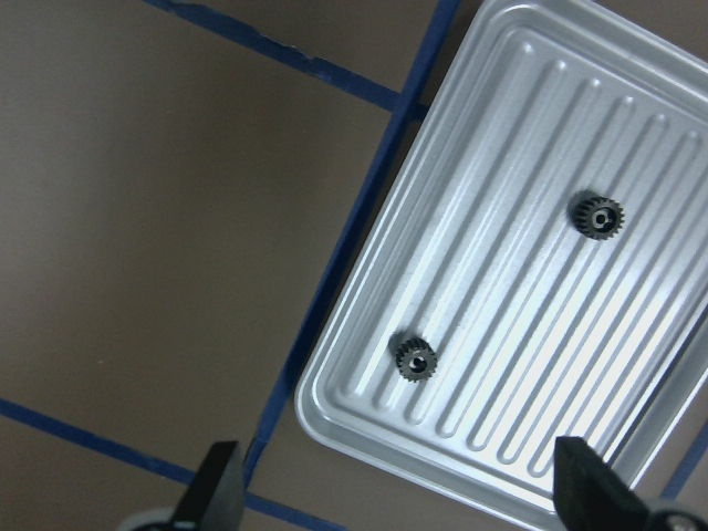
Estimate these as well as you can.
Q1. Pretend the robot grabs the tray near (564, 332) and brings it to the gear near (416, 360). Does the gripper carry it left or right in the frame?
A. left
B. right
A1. A. left

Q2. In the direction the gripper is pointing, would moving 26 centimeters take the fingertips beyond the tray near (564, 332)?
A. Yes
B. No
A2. A. Yes

